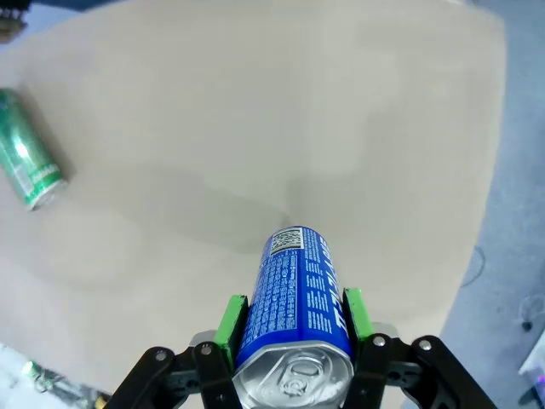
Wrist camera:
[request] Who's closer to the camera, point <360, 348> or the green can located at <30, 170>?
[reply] point <360, 348>
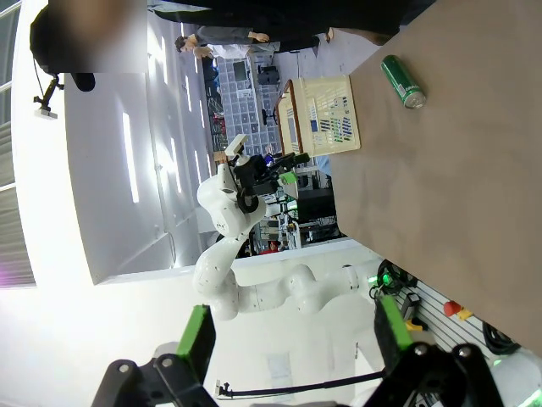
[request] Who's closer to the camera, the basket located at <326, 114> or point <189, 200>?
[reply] basket located at <326, 114>
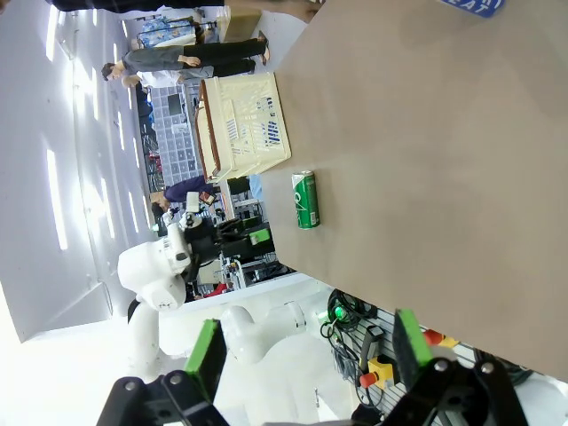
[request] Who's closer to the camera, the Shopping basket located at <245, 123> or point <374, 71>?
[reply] point <374, 71>
